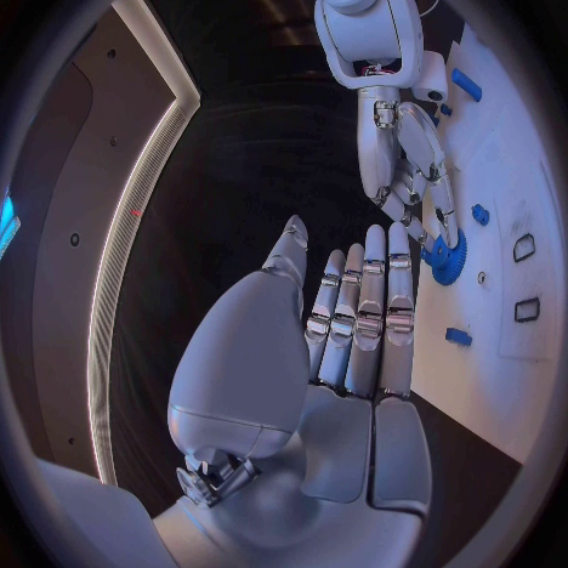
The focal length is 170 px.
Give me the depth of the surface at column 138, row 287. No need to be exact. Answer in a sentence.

The surface at column 138, row 287 sits 77 centimetres from the camera.

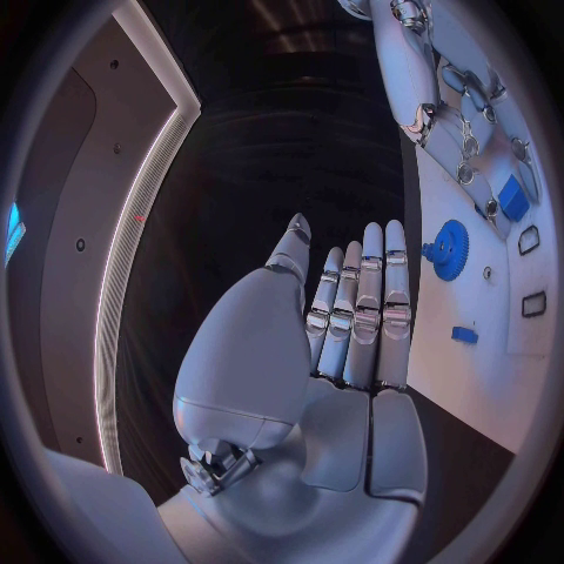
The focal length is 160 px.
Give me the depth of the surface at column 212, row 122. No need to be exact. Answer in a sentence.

The surface at column 212, row 122 sits 95 centimetres from the camera.

